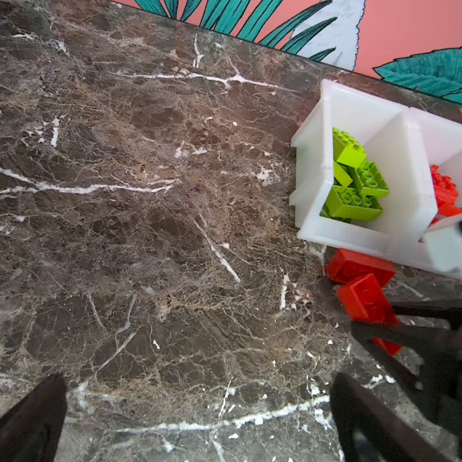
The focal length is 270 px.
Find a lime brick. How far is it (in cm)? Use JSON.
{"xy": [368, 178], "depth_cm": 33.4}
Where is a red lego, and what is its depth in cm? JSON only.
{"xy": [349, 265], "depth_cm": 30.2}
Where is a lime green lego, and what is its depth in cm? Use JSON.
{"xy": [349, 151], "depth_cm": 33.4}
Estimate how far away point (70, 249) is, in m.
0.281
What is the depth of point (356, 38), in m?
0.469
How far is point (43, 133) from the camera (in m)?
0.322
